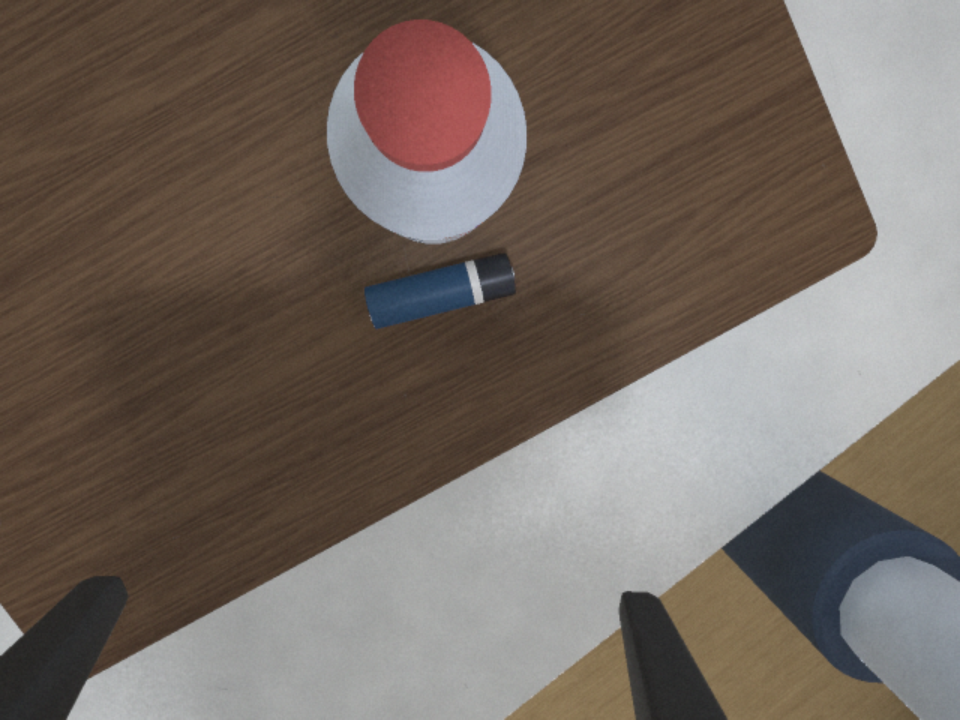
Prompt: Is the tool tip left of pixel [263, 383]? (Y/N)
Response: N

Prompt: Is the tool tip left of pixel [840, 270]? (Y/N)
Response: Y

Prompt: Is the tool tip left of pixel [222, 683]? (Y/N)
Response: N

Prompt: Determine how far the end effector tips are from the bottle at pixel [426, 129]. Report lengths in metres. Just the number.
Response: 0.097

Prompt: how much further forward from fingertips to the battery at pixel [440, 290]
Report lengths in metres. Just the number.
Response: 0.195

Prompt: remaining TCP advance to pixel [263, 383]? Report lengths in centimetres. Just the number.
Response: 18.9

